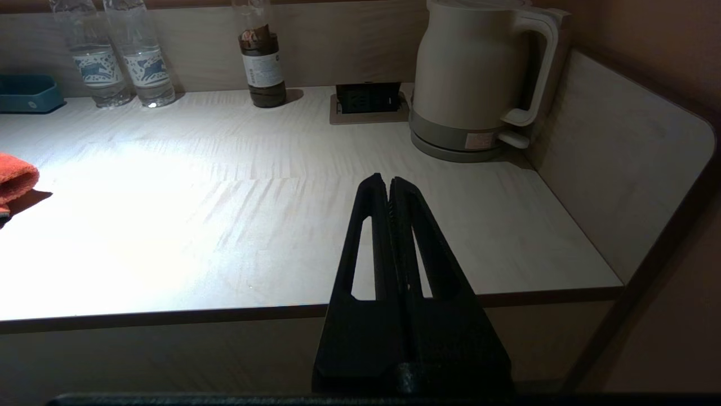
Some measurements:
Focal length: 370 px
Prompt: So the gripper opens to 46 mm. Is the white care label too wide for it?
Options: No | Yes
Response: Yes

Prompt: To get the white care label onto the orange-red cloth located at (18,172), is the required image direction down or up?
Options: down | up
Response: down

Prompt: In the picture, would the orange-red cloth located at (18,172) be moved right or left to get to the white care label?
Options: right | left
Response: right

